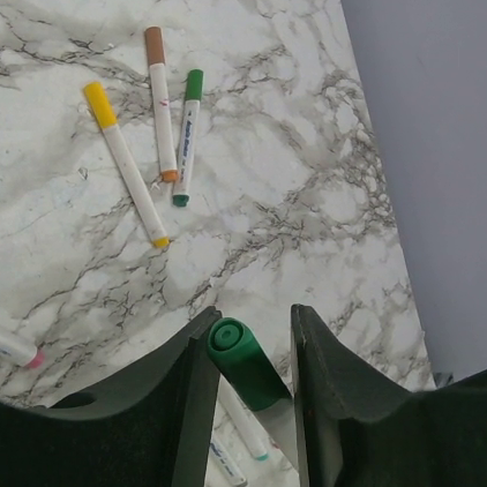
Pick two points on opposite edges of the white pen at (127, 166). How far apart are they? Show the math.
Actual span ≈ 12.3 cm
Edge pixels: (90, 83), (163, 246)
Apparent span = sqrt((163 - 90)^2 + (246 - 83)^2) = 179 px
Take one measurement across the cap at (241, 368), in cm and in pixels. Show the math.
Actual span ≈ 1.3 cm
Edge pixels: (227, 378), (264, 353)
Apparent span = sqrt((264 - 227)^2 + (378 - 353)^2) = 45 px
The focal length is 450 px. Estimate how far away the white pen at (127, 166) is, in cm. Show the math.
Depth = focal length * actual span / apparent span = 450 * 12.3 / 179 = 30.9 cm
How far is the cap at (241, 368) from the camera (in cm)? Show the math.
Depth = focal length * actual span / apparent span = 450 * 1.3 / 45 = 13.0 cm
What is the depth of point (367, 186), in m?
0.618
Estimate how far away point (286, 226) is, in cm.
46.8
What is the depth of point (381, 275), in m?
0.617
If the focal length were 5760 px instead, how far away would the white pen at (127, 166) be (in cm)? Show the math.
Depth = focal length * actual span / apparent span = 5760 * 12.3 / 179 = 395.8 cm
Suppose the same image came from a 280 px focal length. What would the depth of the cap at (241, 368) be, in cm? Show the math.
Depth = focal length * actual span / apparent span = 280 * 1.3 / 45 = 8.1 cm
